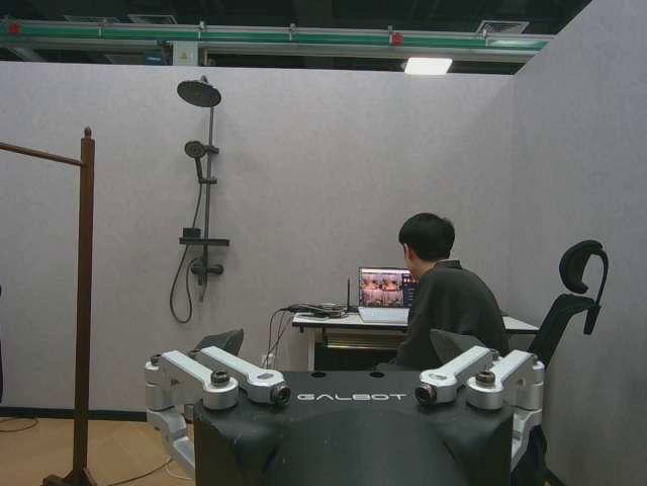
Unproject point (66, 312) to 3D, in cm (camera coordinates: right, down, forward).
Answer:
(-153.0, 40.9, 237.3)

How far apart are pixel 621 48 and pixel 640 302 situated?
94.2 centimetres

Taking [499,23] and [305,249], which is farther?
[499,23]

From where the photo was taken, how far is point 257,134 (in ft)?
7.78

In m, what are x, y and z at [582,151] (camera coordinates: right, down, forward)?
(1.141, -0.404, 1.690)

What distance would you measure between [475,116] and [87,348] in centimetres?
234.6

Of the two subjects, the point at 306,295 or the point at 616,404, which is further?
the point at 306,295

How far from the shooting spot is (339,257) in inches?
92.73

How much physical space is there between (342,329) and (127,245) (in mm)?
1413

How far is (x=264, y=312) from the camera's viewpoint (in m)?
2.36

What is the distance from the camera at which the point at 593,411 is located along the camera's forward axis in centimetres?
150.7

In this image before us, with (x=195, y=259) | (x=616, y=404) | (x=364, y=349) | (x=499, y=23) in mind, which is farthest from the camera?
(x=499, y=23)

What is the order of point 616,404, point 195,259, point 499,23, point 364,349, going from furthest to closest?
point 499,23 > point 195,259 > point 364,349 > point 616,404

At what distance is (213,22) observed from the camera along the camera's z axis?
15.522ft

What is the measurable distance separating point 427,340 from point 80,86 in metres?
2.48

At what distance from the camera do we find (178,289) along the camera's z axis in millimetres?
2364

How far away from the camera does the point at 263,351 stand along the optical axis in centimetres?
235.5

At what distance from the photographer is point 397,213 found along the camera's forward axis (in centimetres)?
235.4

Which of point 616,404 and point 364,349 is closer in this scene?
point 616,404

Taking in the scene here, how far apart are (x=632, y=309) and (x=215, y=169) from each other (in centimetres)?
209.8

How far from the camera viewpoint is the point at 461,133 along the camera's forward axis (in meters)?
2.35

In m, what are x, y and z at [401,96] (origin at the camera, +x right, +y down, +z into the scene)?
(0.498, -0.888, 2.360)

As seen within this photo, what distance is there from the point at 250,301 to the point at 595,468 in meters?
1.78
